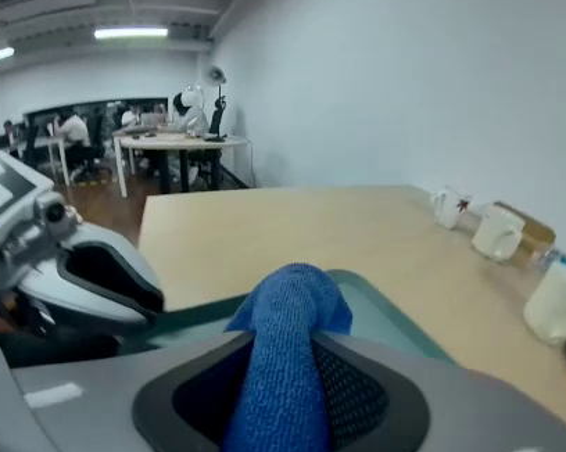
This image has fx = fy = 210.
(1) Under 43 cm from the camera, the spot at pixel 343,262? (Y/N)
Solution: Y
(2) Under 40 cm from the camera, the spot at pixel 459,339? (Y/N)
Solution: Y
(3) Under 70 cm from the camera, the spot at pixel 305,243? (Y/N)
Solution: Y
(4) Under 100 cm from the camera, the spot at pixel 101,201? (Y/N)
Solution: N
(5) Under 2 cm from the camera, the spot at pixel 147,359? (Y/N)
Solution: N
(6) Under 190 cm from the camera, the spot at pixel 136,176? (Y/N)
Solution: N
